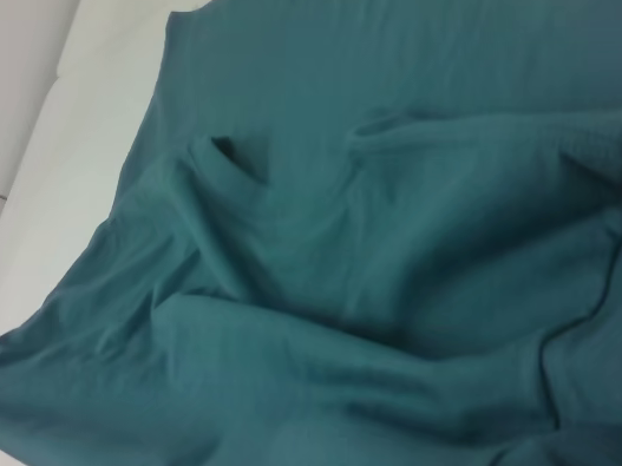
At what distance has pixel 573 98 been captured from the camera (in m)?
0.303

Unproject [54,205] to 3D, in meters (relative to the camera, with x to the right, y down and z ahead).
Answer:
(-0.284, -0.030, 0.790)

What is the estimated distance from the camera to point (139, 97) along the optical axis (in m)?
0.706

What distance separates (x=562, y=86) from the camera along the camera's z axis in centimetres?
30.9

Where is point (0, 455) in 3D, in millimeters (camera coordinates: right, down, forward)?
(-279, 200, 643)

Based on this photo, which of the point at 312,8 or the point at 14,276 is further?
the point at 14,276

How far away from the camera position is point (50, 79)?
1.039 m

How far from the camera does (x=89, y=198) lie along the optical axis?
71.7cm

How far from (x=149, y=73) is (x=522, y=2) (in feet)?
1.485

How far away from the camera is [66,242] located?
2.363ft

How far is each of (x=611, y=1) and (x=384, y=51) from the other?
137mm

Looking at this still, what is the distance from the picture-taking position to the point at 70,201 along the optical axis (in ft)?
2.480

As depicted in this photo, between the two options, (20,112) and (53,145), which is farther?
(20,112)

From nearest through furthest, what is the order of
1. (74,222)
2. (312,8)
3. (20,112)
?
1. (312,8)
2. (74,222)
3. (20,112)

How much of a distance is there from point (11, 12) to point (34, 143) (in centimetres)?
20.5

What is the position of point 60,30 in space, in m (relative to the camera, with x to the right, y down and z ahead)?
(-0.369, -0.300, 1.054)

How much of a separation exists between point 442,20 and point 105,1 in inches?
26.72

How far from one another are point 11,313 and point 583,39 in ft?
2.172

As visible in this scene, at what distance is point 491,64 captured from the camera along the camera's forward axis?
34.6cm

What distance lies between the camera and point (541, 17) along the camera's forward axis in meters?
0.332

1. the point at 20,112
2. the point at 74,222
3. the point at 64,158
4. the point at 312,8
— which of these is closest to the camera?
the point at 312,8

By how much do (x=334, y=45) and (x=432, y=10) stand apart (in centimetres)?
7.6

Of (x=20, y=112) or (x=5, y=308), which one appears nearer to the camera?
(x=5, y=308)
